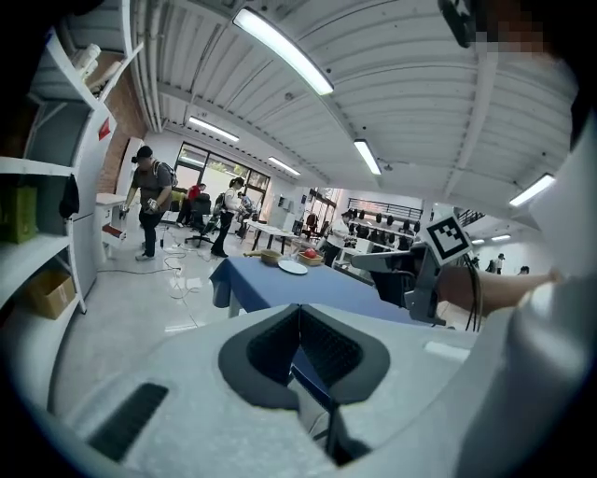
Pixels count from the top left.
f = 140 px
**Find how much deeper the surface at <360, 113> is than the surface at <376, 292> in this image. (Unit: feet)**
Something like 3.3 ft.

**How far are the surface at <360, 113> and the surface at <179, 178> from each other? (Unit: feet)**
About 16.2 ft, straight-line.

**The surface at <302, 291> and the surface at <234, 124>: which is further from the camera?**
The surface at <234, 124>, I'd say.

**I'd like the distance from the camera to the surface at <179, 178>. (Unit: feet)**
11.1 ft, roughly.

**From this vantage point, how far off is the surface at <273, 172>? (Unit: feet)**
Depth: 17.3 ft.

